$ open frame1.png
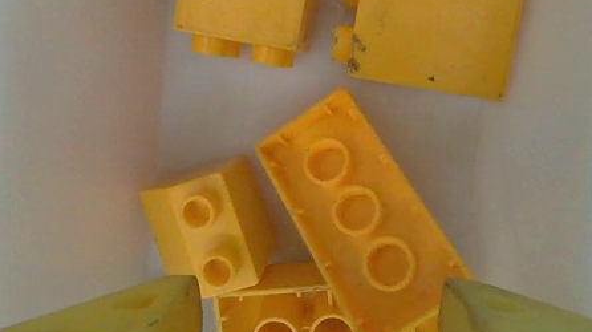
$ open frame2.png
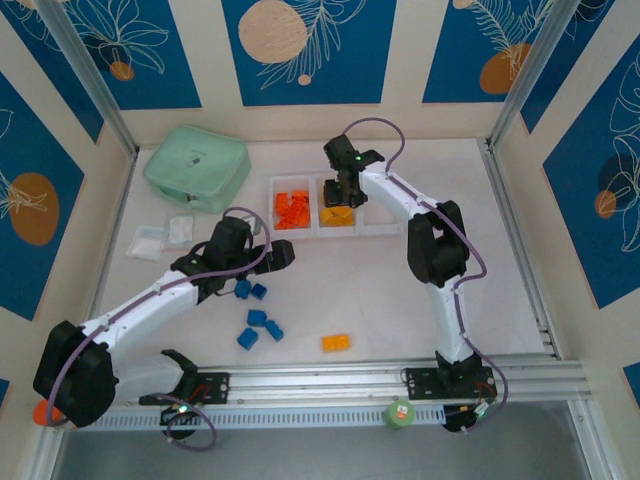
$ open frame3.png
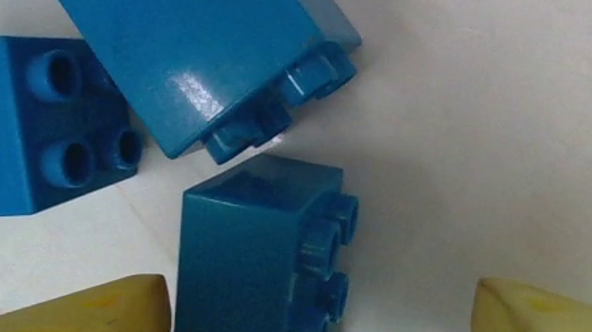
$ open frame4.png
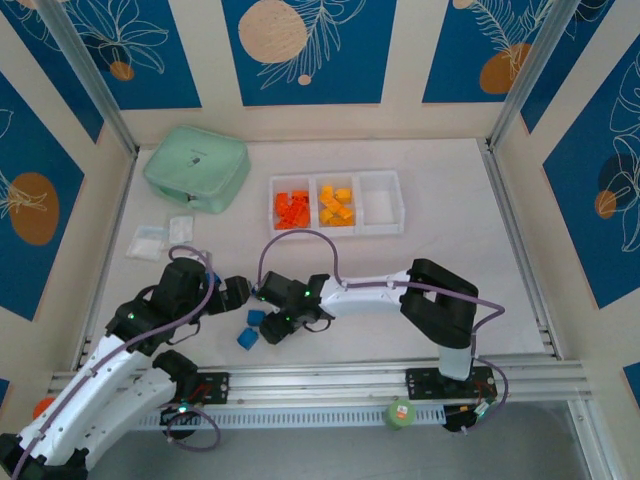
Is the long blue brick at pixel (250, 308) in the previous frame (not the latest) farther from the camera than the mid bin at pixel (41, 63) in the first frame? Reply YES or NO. NO
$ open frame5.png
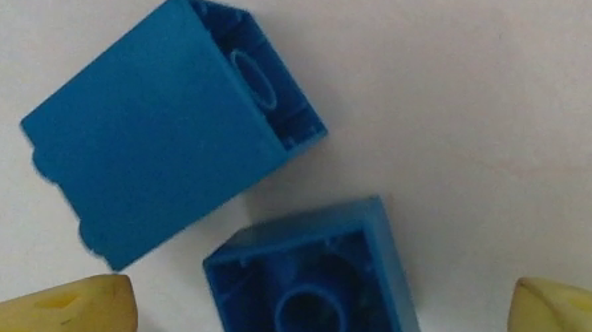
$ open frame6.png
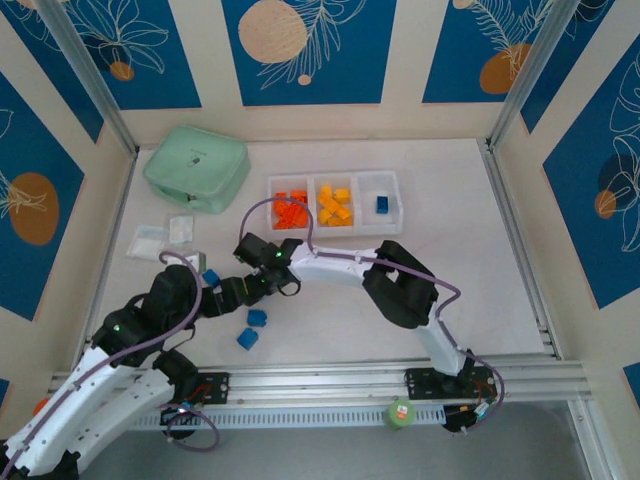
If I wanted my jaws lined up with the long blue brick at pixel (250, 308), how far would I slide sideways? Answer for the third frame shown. left: 1.1 centimetres
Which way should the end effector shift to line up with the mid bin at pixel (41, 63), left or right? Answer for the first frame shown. left
